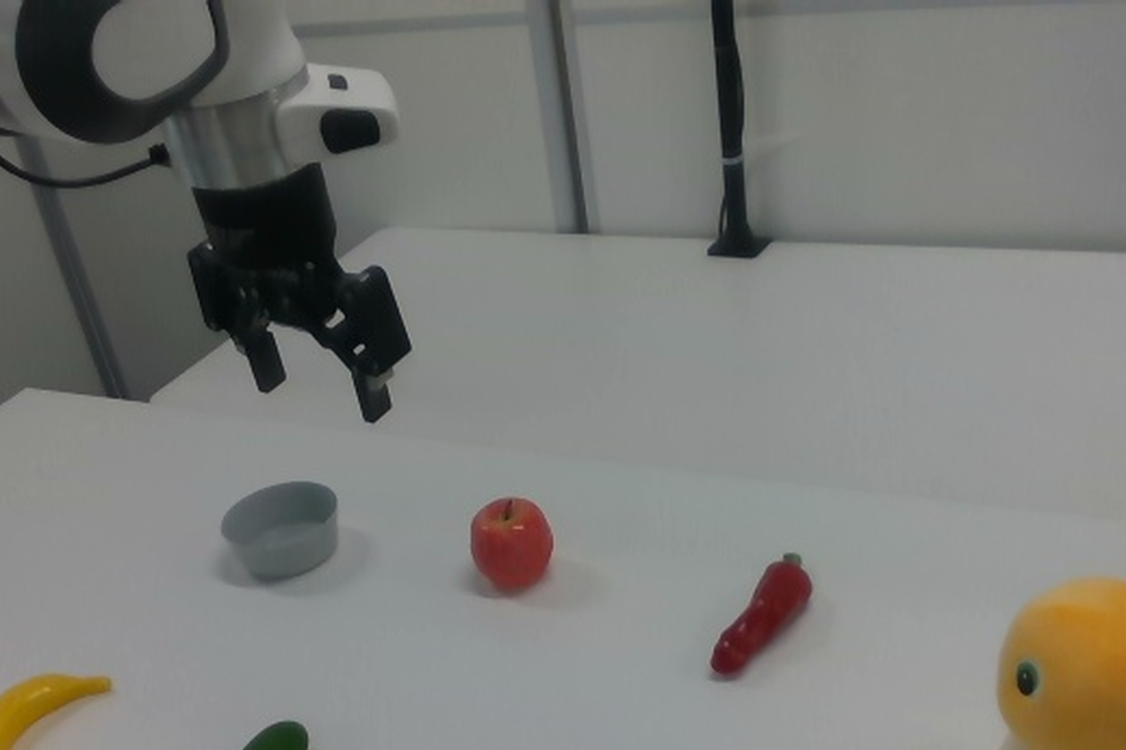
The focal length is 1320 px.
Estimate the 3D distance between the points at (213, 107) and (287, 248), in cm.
9.2
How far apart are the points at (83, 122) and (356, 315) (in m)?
0.20
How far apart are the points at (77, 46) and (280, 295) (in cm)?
21.5
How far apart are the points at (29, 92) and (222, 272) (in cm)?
23.4
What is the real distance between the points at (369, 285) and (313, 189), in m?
0.06
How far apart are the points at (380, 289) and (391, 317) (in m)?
0.02
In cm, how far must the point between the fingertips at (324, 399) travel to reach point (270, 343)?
5.3
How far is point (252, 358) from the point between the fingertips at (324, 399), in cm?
5.4
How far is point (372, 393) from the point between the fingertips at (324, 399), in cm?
5.7
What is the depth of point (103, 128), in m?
0.63
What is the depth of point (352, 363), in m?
0.80
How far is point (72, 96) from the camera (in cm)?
60.9
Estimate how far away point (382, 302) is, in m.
0.78
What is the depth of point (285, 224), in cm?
74.9
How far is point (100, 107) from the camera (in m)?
0.62
